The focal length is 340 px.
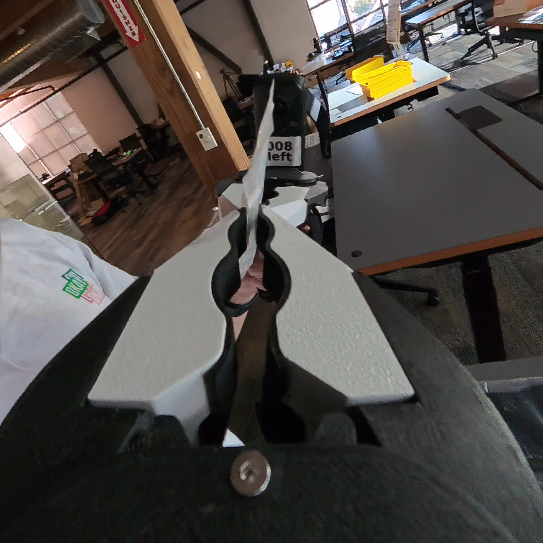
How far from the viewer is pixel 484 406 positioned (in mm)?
68

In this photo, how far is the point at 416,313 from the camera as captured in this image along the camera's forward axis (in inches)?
69.91

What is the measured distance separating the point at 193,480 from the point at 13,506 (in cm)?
2.7

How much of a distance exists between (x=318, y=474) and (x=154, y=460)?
2.5 centimetres

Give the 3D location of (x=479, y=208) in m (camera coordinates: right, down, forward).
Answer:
(0.607, -0.196, 1.005)

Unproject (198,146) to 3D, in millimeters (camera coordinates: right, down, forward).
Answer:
(-463, -804, 2027)

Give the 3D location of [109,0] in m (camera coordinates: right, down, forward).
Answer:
(-0.851, -1.427, 1.580)

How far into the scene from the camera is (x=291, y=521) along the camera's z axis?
49 millimetres

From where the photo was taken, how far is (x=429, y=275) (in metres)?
1.956

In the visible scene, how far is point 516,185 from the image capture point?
3.341 feet

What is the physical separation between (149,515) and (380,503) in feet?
0.105

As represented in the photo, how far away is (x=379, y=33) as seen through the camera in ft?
13.908

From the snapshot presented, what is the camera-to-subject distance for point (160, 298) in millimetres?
87

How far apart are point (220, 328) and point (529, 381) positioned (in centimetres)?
79.3

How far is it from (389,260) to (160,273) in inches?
38.35

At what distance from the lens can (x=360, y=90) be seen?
2.619 meters

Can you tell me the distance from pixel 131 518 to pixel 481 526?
4.7 centimetres

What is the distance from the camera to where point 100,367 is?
0.233ft
